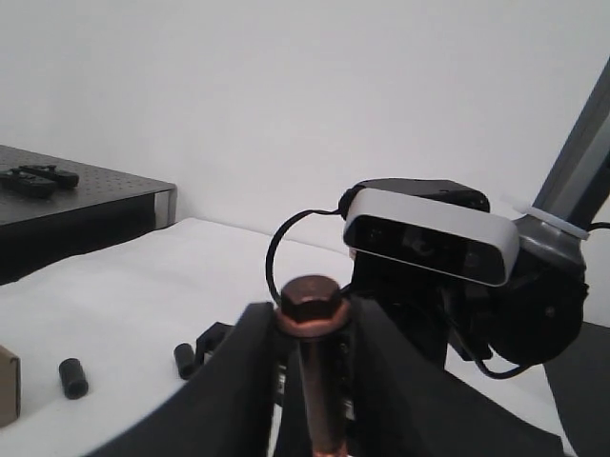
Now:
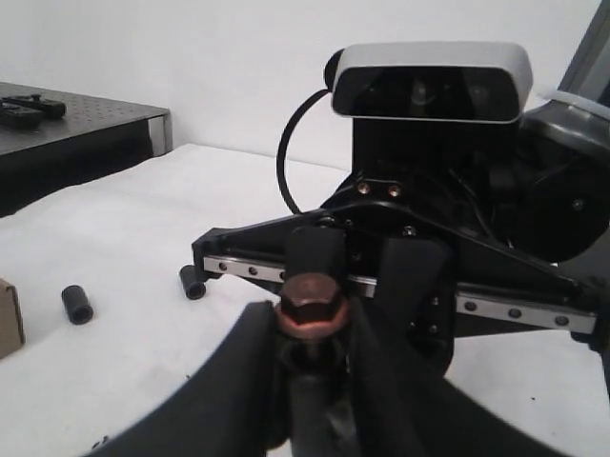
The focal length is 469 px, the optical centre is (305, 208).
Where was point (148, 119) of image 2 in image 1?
[155, 193]
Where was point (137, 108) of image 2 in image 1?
[146, 182]
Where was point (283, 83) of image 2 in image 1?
[286, 167]
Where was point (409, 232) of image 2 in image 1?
hidden
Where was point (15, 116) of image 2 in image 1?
[30, 185]
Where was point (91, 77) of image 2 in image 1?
[105, 150]
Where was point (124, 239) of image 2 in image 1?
[122, 312]
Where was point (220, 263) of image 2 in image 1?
hidden
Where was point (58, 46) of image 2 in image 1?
[77, 120]
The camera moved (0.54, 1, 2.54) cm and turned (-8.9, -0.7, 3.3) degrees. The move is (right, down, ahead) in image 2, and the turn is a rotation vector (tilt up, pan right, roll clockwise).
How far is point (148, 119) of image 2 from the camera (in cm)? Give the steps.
Match in image 1: (155, 193)
Lens distortion: small
With the camera's turn undone = (155, 193) rotated by (8.9, 0.7, -3.3) degrees = (156, 128)
Disparity in y = 128 - 119 = 9 px, too small to triangulate
Estimated depth ~ 81.9 cm
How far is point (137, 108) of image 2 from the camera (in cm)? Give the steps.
Match in image 1: (146, 182)
Lens distortion: small
With the camera's turn undone = (146, 182) rotated by (8.9, 0.7, -3.3) degrees = (146, 117)
Disparity in x = 146 - 137 = 9 px, too small to triangulate
Estimated depth ~ 86.7 cm
